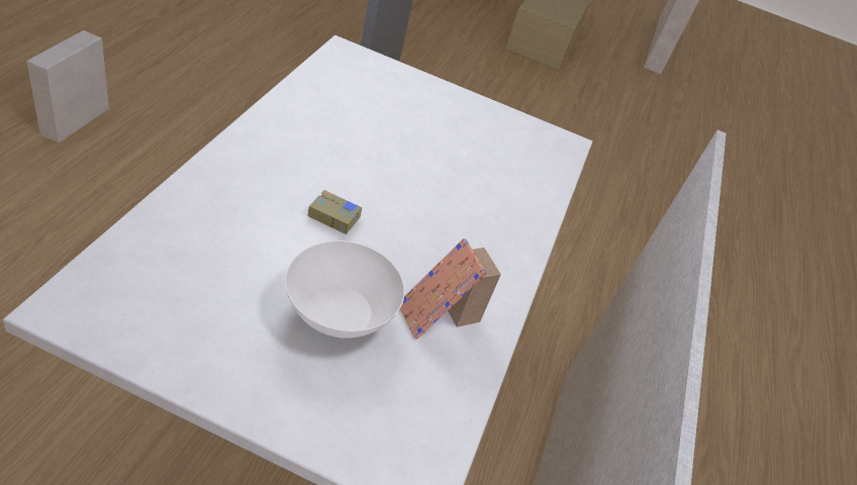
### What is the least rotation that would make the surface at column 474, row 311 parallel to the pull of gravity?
roughly 0°

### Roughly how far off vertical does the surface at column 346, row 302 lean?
roughly 90°

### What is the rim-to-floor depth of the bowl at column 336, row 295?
roughly 6 centimeters

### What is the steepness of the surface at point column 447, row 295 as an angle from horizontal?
roughly 58°

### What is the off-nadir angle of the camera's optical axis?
roughly 47°

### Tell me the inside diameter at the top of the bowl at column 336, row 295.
roughly 18 centimeters

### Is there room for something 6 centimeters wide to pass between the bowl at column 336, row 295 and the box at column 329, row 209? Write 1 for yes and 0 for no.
1

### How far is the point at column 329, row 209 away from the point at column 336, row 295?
roughly 18 centimeters

